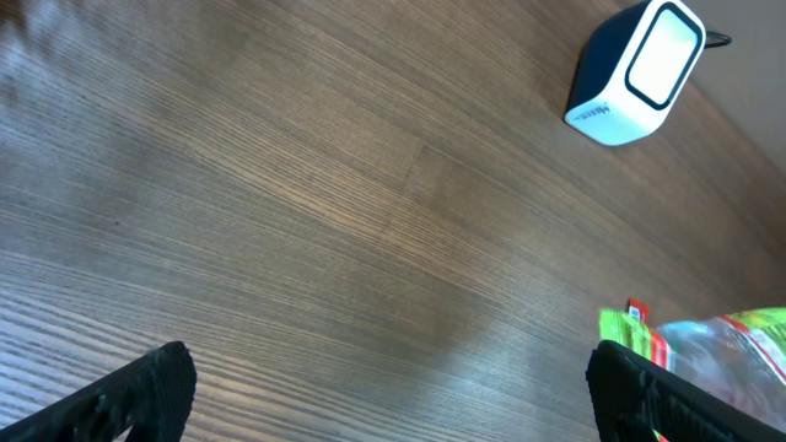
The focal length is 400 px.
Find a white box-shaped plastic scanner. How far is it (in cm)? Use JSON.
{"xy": [645, 47], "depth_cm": 37.0}
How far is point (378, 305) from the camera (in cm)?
33.8
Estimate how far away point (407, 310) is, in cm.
35.0
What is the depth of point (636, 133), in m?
0.412
